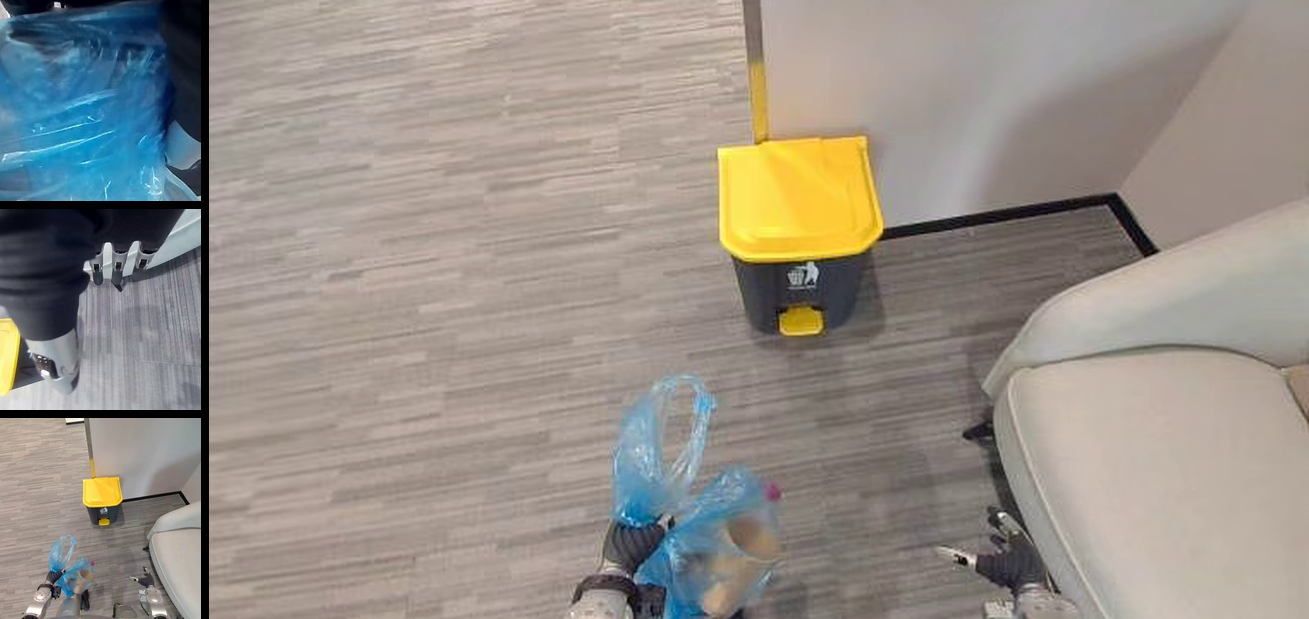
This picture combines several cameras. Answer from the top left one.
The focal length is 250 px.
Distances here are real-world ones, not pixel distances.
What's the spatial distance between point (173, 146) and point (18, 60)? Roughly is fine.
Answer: It comes to 3 inches.
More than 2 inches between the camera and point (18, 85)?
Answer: yes
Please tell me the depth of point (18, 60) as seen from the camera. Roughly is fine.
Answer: Somewhere near 4 inches.
